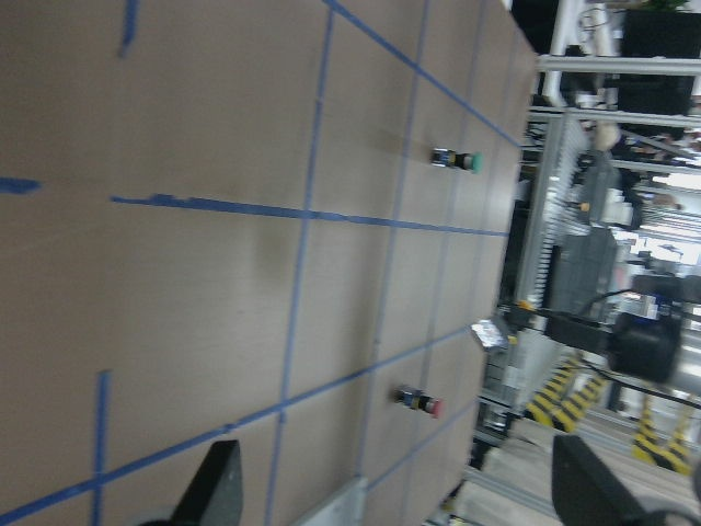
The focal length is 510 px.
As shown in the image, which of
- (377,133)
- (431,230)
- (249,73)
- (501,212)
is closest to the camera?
(249,73)

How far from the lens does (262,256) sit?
1.816 ft

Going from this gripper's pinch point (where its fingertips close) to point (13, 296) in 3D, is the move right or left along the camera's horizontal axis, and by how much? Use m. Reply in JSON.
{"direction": "left", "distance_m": 0.243}

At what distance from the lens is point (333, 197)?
0.648 m

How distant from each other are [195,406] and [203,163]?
0.242 metres

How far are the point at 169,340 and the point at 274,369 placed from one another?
0.176 meters

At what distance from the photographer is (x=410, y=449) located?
1083mm

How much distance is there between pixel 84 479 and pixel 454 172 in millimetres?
784

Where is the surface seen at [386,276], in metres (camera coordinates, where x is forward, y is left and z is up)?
(0.824, -0.053, -0.019)

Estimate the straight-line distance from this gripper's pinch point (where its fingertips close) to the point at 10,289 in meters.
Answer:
0.305

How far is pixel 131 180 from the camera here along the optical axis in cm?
40.1

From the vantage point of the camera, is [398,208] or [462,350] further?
[462,350]

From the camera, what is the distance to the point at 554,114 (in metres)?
1.882

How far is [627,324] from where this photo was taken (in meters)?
0.610

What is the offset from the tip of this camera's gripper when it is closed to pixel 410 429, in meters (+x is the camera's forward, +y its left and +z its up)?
(0.892, -0.105, -0.282)

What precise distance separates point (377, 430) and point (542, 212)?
1296 mm

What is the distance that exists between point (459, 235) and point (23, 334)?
86.9 cm

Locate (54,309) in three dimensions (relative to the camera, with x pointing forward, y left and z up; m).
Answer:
(0.369, 0.218, -0.032)

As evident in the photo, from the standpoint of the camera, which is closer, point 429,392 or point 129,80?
point 129,80

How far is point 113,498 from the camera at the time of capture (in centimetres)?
44.9

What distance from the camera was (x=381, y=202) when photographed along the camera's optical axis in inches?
29.90

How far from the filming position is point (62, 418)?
392 mm

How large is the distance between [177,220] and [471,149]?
73.5cm

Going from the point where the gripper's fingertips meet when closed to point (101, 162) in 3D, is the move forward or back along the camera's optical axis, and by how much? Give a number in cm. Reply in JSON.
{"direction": "forward", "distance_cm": 21.6}

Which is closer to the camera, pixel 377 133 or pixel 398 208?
pixel 377 133

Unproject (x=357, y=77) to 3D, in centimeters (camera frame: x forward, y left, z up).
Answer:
(63.9, -0.5, 23.6)

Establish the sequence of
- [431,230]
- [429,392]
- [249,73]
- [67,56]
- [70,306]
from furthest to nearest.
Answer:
[429,392] > [431,230] > [249,73] > [70,306] > [67,56]
